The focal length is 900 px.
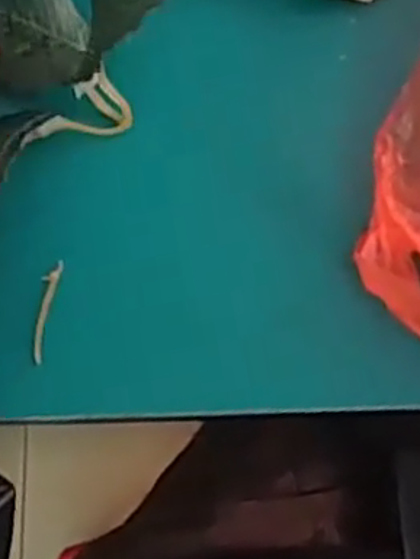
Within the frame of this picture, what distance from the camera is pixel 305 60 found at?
1.051 ft

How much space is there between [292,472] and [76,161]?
0.24 meters

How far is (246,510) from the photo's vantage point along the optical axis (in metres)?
0.46

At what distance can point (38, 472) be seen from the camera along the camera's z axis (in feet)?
3.42

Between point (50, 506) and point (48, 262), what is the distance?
0.80 meters

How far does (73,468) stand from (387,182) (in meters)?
0.83

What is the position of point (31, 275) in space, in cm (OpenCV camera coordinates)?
(-5.9, -0.2, 29.9)

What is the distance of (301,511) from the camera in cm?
46.5

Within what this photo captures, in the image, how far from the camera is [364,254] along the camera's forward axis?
296 millimetres

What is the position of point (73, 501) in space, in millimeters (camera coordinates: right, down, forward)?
(-153, 245, 1051)

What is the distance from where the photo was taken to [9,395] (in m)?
0.29

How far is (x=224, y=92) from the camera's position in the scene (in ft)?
1.05

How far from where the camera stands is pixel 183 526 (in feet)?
1.53

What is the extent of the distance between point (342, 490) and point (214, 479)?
0.07 meters

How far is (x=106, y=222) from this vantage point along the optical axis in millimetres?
309

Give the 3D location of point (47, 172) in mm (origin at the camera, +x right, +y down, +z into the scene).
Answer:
(-55, -36, 300)
